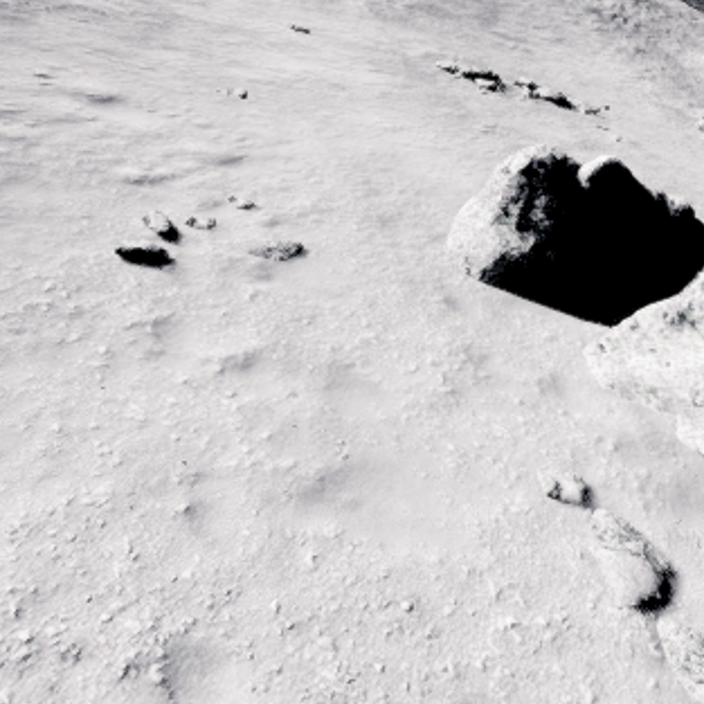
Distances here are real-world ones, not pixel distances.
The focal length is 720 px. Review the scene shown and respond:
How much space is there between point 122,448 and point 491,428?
167 inches

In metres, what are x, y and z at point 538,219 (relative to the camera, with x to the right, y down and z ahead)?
(3.01, -2.20, 11.53)

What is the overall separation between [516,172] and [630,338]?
10.2 feet

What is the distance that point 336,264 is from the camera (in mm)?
11367

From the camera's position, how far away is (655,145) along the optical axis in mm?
26797

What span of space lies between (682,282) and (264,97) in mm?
11437

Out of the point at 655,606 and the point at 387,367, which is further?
the point at 387,367

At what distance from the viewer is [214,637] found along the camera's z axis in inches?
233

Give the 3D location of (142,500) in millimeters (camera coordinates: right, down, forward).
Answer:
(-1899, 1288, 6741)

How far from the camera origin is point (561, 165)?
36.9ft

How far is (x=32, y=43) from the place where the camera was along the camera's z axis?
15435 millimetres

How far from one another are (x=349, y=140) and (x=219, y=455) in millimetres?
11435

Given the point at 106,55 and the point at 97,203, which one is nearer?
the point at 97,203

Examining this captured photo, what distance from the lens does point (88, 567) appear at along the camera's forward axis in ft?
19.9

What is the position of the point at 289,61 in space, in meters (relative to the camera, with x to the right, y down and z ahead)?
(-2.05, -9.54, 22.30)

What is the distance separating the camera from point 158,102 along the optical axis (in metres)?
15.5

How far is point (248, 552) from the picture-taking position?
6.61 m

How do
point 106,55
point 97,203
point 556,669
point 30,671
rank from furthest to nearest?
point 106,55 > point 97,203 > point 556,669 > point 30,671

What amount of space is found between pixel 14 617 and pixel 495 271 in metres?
8.67

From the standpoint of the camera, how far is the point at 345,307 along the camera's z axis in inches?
408

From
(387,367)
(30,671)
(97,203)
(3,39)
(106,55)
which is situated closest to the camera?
(30,671)

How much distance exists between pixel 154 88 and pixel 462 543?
13223 mm

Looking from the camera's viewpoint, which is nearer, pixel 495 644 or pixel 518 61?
pixel 495 644
